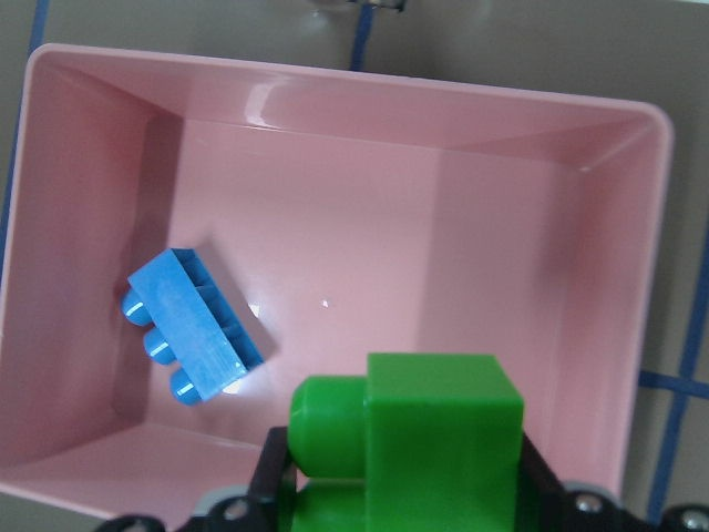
Pixel (155,484) — depth in cm? Number only. Answer: 29.7
Depth reading at pixel (609,77) in cm? Number only. Answer: 32.4
Check whether pixel (646,323) lies at a greater depth than pixel (571,472). True or false? Answer: True.
From pixel (158,408), how far is pixel (155,484) in cm? Number only. Answer: 7.9
How much distance separates the camera from pixel (163,313) in cm? Number only. Answer: 33.1
Please tell me the depth of pixel (158,408) as seen from the camera. (in cm) Number only. Answer: 36.8
Straight-line distance, pixel (609,77) to pixel (163,313) in cm? Number only. Answer: 32.3
